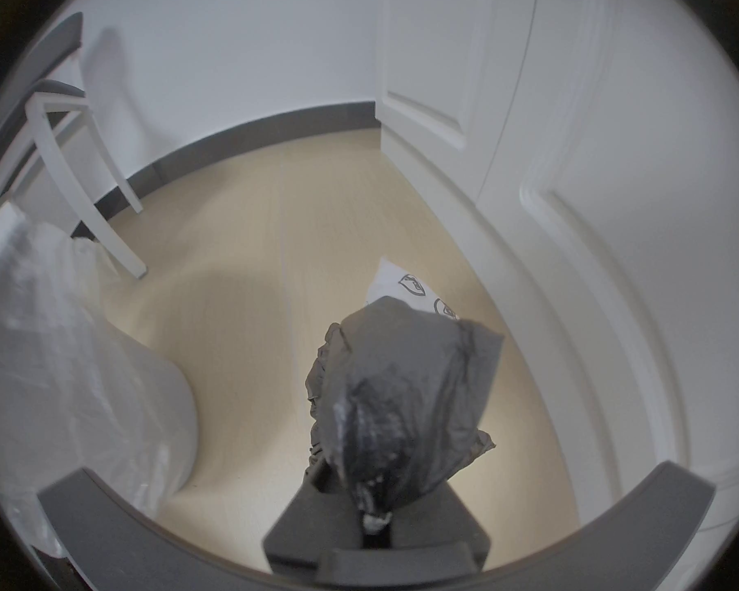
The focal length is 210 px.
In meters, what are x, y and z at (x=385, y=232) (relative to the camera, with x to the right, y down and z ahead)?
(0.025, -0.100, 0.331)

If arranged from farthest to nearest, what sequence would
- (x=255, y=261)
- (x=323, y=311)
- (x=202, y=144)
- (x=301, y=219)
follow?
(x=202, y=144) > (x=301, y=219) > (x=255, y=261) > (x=323, y=311)

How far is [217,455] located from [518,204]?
0.401 m

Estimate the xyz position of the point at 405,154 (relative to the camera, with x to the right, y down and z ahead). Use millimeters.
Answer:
(73, -290, 387)

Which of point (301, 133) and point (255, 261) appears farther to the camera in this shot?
point (301, 133)

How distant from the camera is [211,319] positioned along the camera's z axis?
0.249 m

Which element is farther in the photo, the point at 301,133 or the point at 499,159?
the point at 301,133

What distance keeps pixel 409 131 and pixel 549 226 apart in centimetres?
29.6

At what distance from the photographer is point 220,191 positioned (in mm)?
425

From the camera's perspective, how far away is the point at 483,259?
259mm

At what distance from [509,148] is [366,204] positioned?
0.849 ft

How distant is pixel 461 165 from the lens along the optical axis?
22.9 cm

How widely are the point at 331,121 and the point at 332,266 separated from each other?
585 mm

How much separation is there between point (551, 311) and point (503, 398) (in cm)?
11.1

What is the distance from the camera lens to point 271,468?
162 mm

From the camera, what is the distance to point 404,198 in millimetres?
384

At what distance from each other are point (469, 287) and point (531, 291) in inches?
3.80

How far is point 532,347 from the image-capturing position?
19.9 cm

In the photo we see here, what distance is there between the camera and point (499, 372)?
21.5 cm

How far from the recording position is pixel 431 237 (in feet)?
1.074

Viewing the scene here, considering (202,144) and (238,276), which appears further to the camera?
(202,144)

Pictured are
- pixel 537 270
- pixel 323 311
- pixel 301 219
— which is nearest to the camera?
pixel 537 270

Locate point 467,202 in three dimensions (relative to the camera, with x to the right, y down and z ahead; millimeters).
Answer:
(130, -125, 254)
